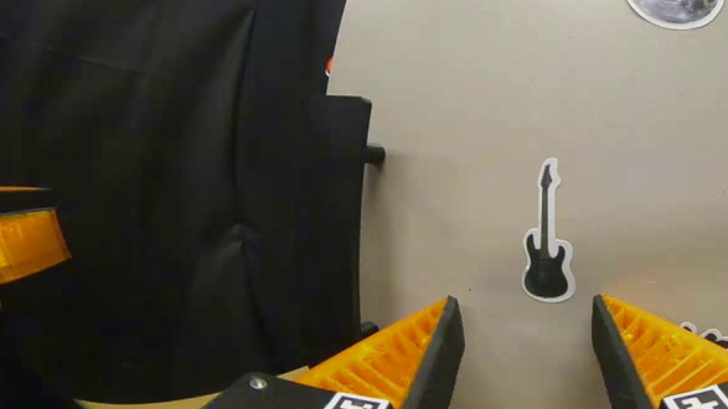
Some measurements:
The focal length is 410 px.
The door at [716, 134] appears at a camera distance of 8.6 centimetres.
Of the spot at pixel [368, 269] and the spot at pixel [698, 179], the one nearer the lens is the spot at pixel [698, 179].
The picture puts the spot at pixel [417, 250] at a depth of 15.9 centimetres.
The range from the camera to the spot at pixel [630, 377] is 7.8 centimetres.
